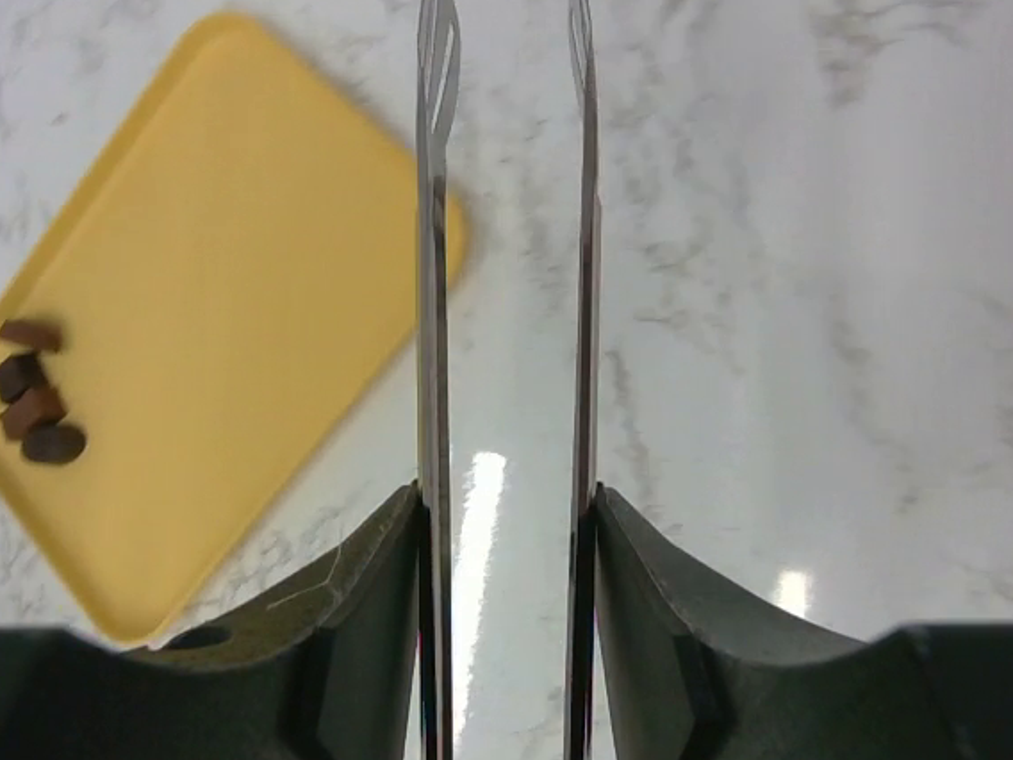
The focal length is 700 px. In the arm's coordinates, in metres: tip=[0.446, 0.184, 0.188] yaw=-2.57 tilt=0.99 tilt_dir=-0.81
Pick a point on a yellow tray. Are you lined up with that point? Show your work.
Yellow tray: pixel (223, 272)
Where the gripper would land if lowered straight down: (620, 487)
Offset right in the picture ≈ -0.214 m
Offset up in the picture ≈ 0.119 m
Picture right, in the arm's axes = (cos(yaw), sin(yaw)) = (cos(-2.57), sin(-2.57)) = (-0.841, -0.541)
Picture up, in the arm's axes = (-sin(yaw), cos(yaw)) = (0.541, -0.841)
Move = offset right × picture right + offset up × picture up = -0.214 × (-0.841, -0.541) + 0.119 × (0.541, -0.841) = (0.244, 0.016) m
Target = tip + move = (0.446, 0.184) + (0.244, 0.016) = (0.690, 0.200) m
Length of the move = √(0.244² + 0.016²) = 0.245 m
Lined up (within 0.02 m)? 0.245 ≥ 0.02, so no
